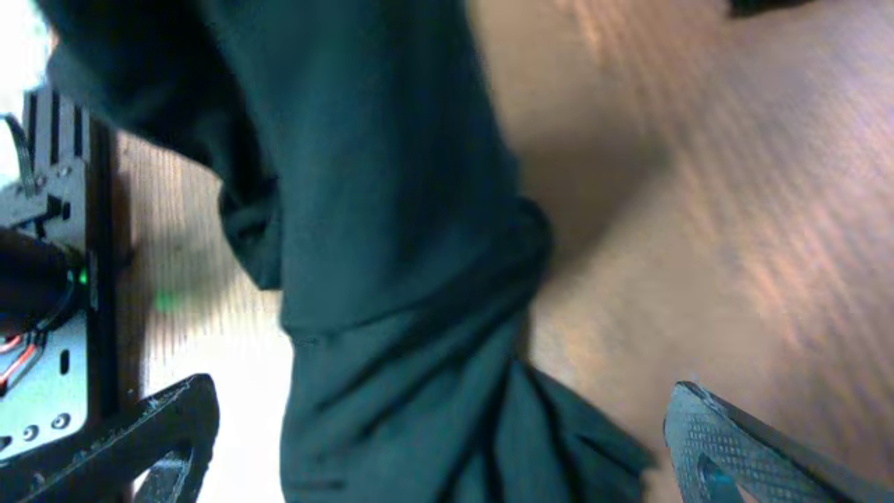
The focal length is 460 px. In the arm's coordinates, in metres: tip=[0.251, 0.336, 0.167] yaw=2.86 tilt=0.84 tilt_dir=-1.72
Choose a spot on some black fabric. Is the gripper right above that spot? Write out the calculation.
Black fabric: pixel (482, 425)
Going straight down, the gripper lands at: (487, 432)
Error right in the picture ≈ -0.002 m
Error up in the picture ≈ 0.004 m
Picture right, in the arm's axes = (cos(yaw), sin(yaw)) = (cos(2.86), sin(2.86)) = (-0.961, 0.278)
Picture up, in the arm's axes = (-sin(yaw), cos(yaw)) = (-0.278, -0.961)
Move = error right × picture right + error up × picture up = -0.002 × (-0.961, 0.278) + 0.004 × (-0.278, -0.961) = (0.001, -0.004) m
Target = tip + move = (0.251, 0.336) + (0.001, -0.004) = (0.252, 0.332) m
Length of the move = √(0.001² + (-0.004)²) = 0.004 m
Lined up (within 0.02 m)? 0.004 < 0.02, so yes
